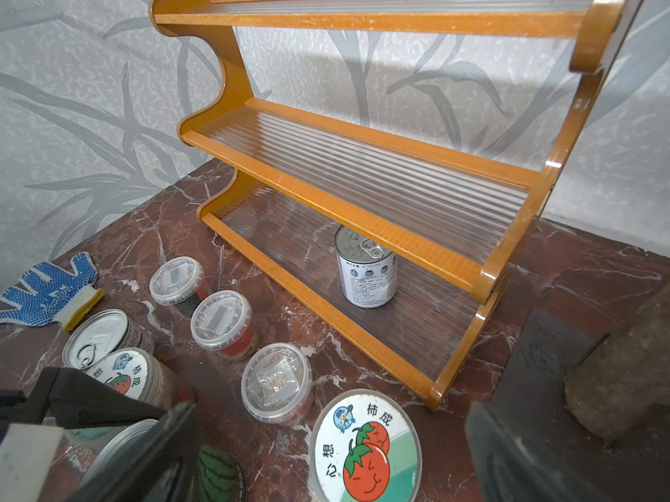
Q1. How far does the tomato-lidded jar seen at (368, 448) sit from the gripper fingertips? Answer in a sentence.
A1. Measured at the fingertips, my distance to the tomato-lidded jar seen at (368, 448) is 15 cm.

